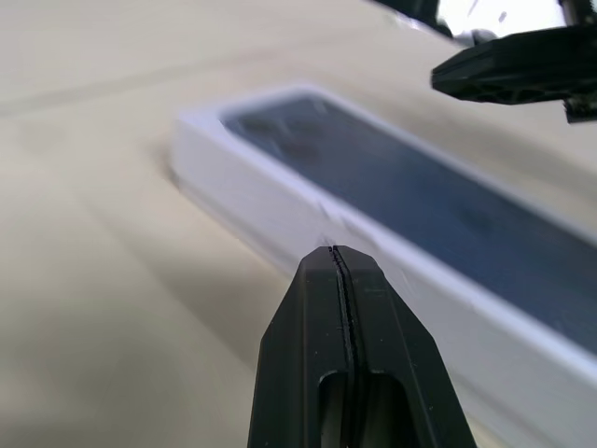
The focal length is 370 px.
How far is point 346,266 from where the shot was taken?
0.262ft

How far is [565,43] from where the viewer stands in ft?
0.532

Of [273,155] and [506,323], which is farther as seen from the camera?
[273,155]

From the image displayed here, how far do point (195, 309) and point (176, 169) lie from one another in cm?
6.3

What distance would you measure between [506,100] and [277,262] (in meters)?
0.144

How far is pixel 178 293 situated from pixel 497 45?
0.182 m

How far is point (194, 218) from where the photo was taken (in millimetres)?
161

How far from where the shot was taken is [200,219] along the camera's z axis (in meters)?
0.161

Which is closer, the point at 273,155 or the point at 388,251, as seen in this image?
the point at 388,251

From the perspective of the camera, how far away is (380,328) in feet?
0.210

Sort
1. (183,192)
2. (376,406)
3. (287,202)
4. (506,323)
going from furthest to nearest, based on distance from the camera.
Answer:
(183,192)
(287,202)
(506,323)
(376,406)

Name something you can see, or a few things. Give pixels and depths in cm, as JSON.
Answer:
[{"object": "box wall", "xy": [271, 201], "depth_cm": 13.0}]

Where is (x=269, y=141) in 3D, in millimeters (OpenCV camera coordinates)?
(-12, -34, 147)

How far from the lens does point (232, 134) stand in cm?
14.0

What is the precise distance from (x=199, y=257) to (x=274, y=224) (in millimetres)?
36

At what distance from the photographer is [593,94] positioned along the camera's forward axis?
6.69 inches

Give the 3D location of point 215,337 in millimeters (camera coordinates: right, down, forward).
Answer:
(-28, 38, 123)

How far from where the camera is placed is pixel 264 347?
0.064 m
